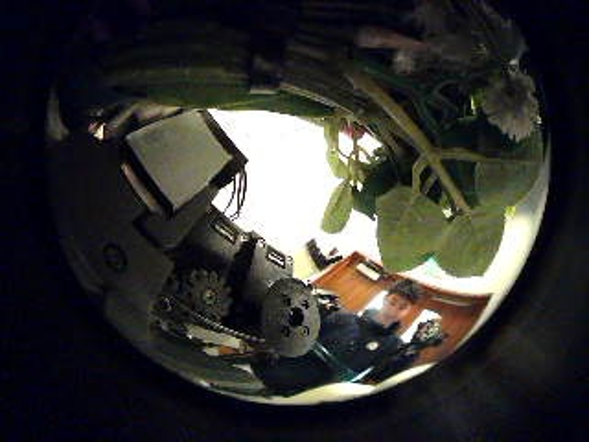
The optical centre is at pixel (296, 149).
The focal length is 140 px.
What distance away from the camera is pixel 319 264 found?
1.064 m

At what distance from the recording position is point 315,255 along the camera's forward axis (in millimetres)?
1066
